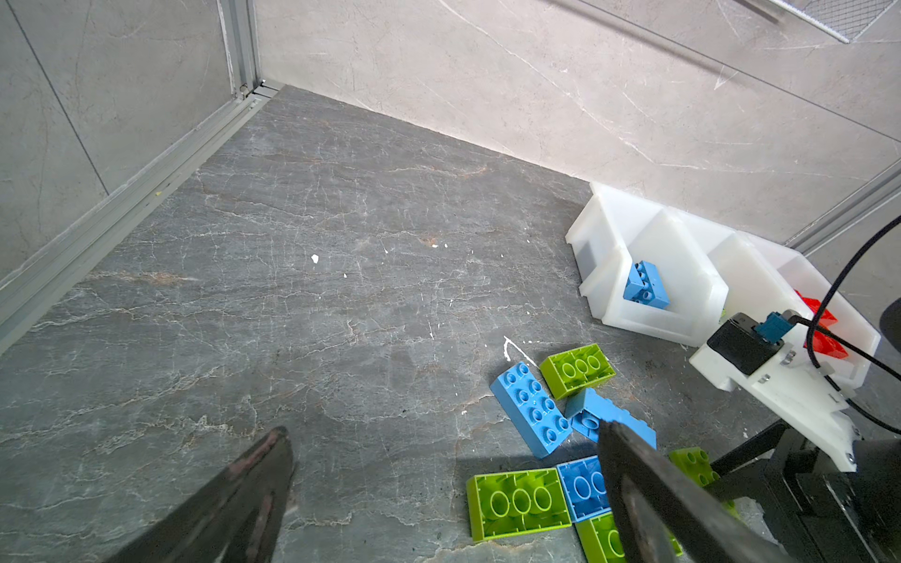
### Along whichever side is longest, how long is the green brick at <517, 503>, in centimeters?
6.7 centimeters

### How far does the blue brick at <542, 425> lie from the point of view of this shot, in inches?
9.8 inches

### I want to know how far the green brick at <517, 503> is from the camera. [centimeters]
21.3 centimeters

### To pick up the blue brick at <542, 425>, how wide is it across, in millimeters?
35 millimeters

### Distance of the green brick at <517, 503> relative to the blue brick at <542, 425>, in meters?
0.056 meters

